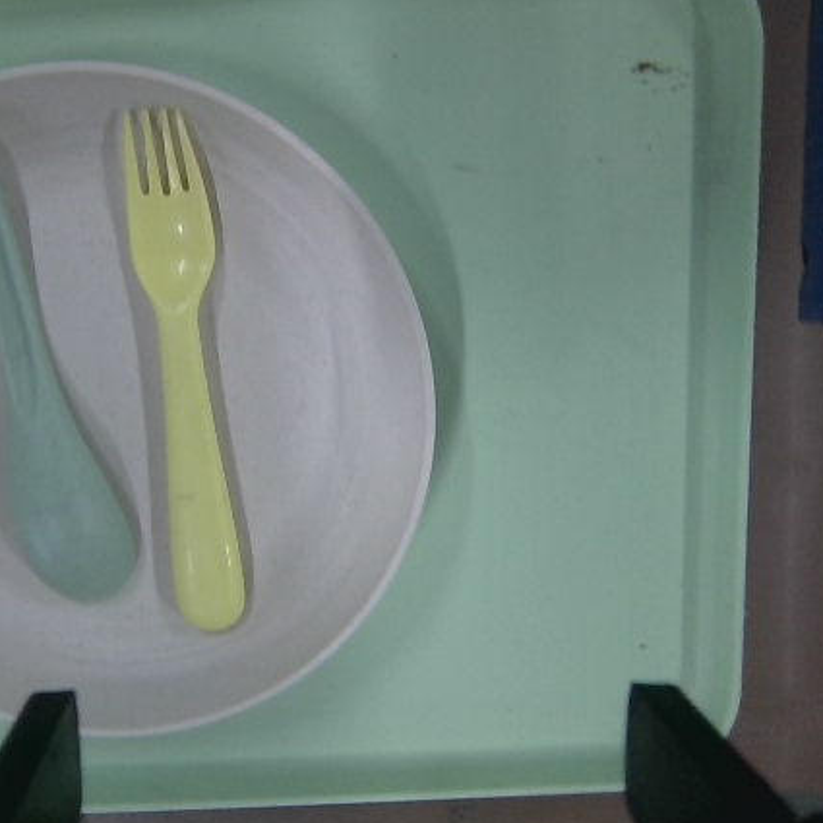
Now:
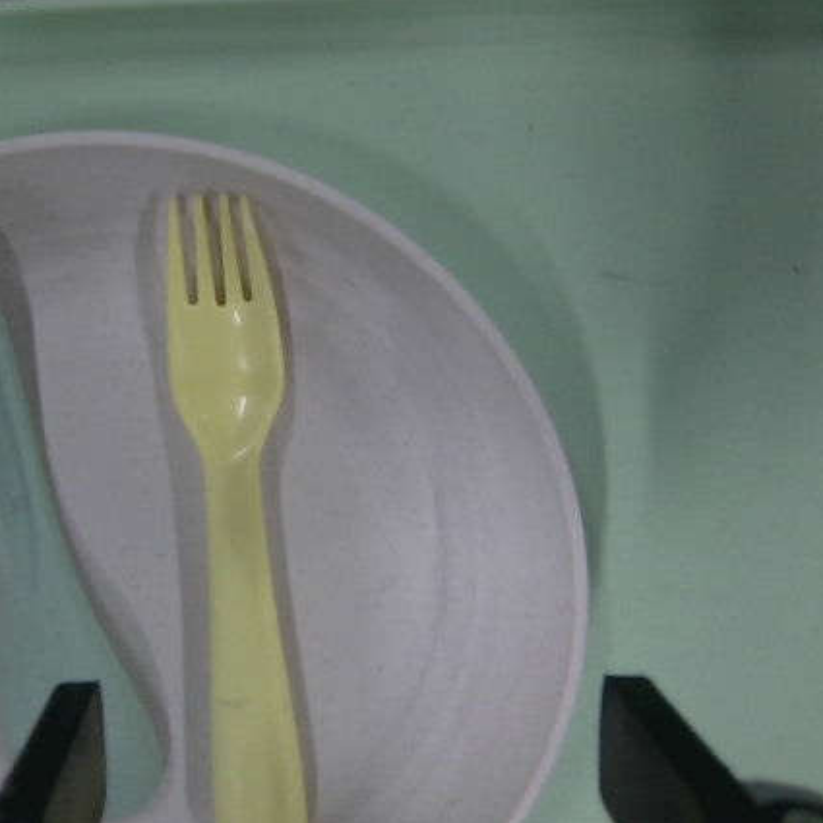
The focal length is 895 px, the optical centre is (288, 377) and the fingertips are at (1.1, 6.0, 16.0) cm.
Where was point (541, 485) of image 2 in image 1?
[403, 324]
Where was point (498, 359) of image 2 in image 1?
[365, 226]
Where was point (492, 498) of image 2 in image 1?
[373, 339]
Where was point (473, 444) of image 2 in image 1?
[357, 297]
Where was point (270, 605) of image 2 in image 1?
[210, 425]
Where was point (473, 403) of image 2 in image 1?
[354, 265]
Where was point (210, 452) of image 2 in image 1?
[161, 307]
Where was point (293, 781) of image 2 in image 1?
[232, 557]
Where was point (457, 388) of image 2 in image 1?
[343, 254]
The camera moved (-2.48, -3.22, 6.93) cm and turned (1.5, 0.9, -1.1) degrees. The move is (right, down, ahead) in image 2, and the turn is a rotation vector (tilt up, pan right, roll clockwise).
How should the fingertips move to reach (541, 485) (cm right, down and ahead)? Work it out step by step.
In image 1: (403, 324)
Lens distortion: small
With the camera's turn undone = (403, 324) rotated by (-1.5, -0.9, 1.1) degrees = (389, 350)
Parallax in x = 389 - 541 = -152 px
Pixels from centre = 389 - 288 = 101 px
Depth = (focal length * move right - pixels from centre * move ahead) / parallax = (895 * (-2.48) - 101 * 6.93) / (-152) = (-2219.6 - 699.93) / (-152) = -2919.53 / (-152) = 19.2 cm
Right of the camera = (x - centre x) * depth / focal length = (541 - 288) * 19.2 / 895 = 5.4 cm
Down from the camera = (y - centre y) * depth / focal length = (485 - 377) * 19.2 / 895 = 2.3 cm
From the fingertips = (right, down, depth) - fingertips = (5.4, 2.3, 19.2) - (1.1, 6.0, 16.0) = (4.3, -3.7, 3.2) cm
Between the fingers? no
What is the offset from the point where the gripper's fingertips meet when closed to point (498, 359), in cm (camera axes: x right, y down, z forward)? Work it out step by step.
In image 1: (365, 226)
Lens distortion: small
With the camera's turn undone = (365, 226) rotated by (-1.5, -0.9, 1.1) degrees = (353, 252)
Parallax in x = 353 - 498 = -145 px
Pixels from centre = 353 - 288 = 65 px
Depth = (focal length * move right - pixels from centre * move ahead) / parallax = (895 * (-2.48) - 65 * 6.93) / (-145) = (-2219.6 - 450.45) / (-145) = -2670.05 / (-145) = 18.4 cm
Right of the camera = (x - centre x) * depth / focal length = (498 - 288) * 18.4 / 895 = 4.3 cm
Down from the camera = (y - centre y) * depth / focal length = (359 - 377) * 18.4 / 895 = -0.4 cm
From the fingertips = (right, down, depth) - fingertips = (4.3, -0.4, 18.4) - (1.1, 6.0, 16.0) = (3.2, -6.4, 2.4) cm
Between the fingers? no
